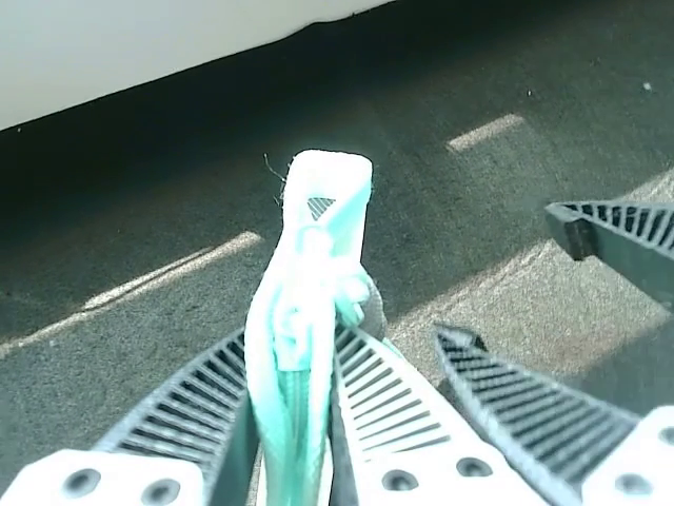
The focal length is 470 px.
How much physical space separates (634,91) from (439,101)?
0.662ft

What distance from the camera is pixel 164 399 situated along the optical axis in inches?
3.93

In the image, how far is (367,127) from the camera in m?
0.425

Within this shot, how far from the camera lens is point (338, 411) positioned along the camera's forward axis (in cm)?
9.9

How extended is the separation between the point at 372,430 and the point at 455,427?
0.016 metres

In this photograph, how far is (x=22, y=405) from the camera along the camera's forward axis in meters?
0.306

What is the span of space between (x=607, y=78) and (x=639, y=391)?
31.2 cm

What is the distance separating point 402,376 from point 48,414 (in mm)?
293

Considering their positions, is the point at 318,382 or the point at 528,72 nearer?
the point at 318,382

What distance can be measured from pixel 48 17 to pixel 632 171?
47.7 centimetres

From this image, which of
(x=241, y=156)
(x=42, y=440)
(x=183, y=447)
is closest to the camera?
(x=183, y=447)

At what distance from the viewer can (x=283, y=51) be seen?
45.8 cm

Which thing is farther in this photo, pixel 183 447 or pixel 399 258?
pixel 399 258

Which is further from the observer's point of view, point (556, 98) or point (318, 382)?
point (556, 98)

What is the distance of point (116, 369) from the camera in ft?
1.049

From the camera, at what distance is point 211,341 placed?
0.332 metres

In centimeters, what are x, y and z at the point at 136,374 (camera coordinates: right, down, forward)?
(-13.5, 8.0, 31.9)

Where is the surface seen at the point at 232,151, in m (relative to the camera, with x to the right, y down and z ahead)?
(-0.090, -0.087, 0.403)

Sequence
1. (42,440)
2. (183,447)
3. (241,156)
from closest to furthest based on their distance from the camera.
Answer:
(183,447), (42,440), (241,156)

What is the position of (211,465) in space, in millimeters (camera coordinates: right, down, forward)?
(-22, 37, 84)

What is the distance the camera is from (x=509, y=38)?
19.40 inches

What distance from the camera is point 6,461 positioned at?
0.291 m

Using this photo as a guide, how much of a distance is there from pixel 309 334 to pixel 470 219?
306mm
